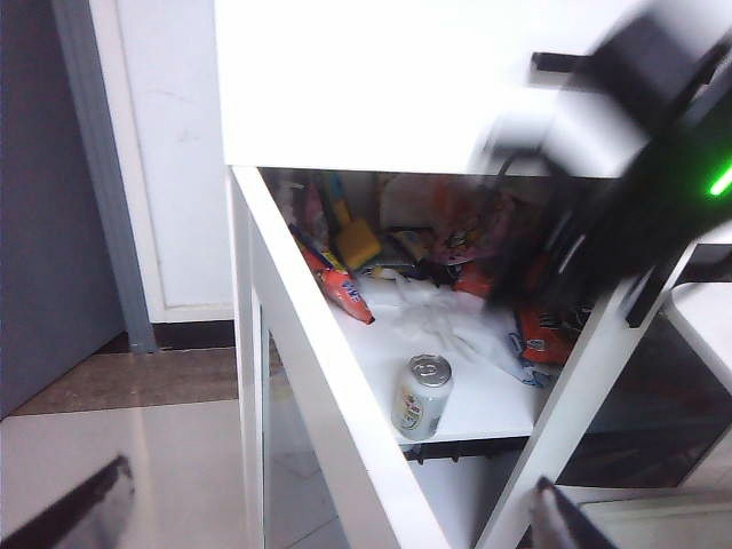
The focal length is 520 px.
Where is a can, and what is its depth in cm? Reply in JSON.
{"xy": [426, 382], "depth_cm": 65.7}
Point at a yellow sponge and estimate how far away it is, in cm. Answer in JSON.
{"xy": [357, 243], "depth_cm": 99.2}
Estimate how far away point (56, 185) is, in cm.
111.0
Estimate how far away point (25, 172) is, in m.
1.035
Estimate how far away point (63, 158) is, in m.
1.096
